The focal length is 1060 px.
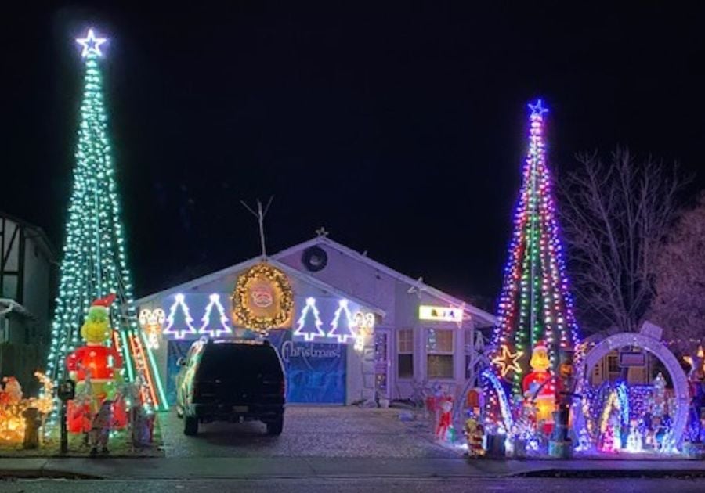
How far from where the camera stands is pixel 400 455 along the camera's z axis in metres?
19.3

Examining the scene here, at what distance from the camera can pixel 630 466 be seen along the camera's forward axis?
18453mm

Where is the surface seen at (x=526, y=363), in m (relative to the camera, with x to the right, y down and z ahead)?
(4.54, 3.05, 27.58)

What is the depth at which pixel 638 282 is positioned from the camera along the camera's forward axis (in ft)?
117

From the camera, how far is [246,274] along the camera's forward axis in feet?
101

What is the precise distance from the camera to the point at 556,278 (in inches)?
1030

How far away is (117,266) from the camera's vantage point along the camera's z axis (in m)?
24.7

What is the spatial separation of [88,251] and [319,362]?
10.1 m

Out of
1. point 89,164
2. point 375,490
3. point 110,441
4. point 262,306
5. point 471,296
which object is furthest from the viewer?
point 471,296

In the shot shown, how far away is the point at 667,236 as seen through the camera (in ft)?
111

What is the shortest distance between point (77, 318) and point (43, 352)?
1203 cm

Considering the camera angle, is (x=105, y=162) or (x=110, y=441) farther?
(x=105, y=162)

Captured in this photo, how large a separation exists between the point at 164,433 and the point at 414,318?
1390cm

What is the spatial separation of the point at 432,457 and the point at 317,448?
2.34 meters

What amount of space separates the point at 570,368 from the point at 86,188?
11137mm

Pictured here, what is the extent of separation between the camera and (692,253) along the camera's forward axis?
3145 cm

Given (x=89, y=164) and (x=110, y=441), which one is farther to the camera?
(x=89, y=164)

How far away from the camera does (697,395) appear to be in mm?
21422

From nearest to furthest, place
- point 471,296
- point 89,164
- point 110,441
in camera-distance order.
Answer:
1. point 110,441
2. point 89,164
3. point 471,296

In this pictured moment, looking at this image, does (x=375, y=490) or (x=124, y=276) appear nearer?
(x=375, y=490)

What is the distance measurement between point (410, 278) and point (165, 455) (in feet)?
58.3

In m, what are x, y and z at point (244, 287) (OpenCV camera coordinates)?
(-3.13, 1.19, 30.58)

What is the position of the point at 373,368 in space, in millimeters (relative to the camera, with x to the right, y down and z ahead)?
(630, 3723, 32188)
